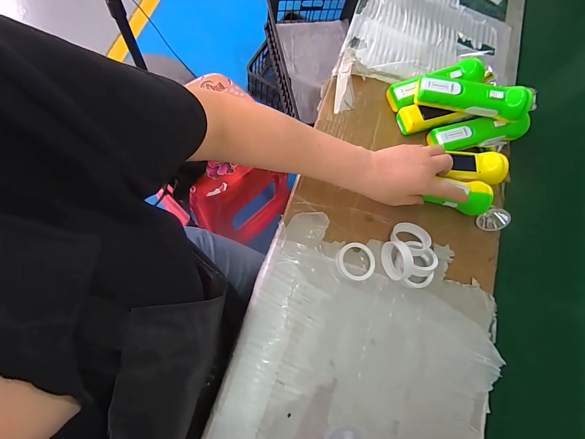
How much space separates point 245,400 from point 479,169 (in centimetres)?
45.0

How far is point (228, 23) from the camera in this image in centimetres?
145.8

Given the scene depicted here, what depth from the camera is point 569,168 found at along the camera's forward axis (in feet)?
2.217

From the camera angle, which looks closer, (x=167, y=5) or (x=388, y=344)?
(x=388, y=344)

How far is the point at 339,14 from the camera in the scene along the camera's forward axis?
1.195 meters

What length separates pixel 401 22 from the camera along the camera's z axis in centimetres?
52.5

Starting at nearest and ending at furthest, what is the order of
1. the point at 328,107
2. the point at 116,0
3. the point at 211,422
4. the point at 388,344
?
the point at 211,422, the point at 388,344, the point at 328,107, the point at 116,0

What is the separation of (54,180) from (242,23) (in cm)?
162.5

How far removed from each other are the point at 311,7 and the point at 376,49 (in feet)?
2.783

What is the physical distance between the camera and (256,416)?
0.353 meters

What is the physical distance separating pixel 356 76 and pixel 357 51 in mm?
51

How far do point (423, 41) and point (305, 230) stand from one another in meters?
0.407

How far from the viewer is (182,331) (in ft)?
0.817

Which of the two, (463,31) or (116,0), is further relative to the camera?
(116,0)

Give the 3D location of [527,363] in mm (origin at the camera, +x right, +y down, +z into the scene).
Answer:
(467, 287, 586)

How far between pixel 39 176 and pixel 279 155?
0.233m

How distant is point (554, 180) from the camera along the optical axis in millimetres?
687

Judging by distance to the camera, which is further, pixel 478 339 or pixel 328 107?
pixel 328 107

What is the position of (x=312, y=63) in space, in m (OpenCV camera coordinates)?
(0.081, -0.634, 1.194)

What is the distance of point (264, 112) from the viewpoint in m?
0.343

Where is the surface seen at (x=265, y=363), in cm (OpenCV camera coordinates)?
(-3.4, 18.2, 37.1)

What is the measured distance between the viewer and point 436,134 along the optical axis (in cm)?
45.1

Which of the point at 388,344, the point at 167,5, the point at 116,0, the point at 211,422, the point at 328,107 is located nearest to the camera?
the point at 211,422
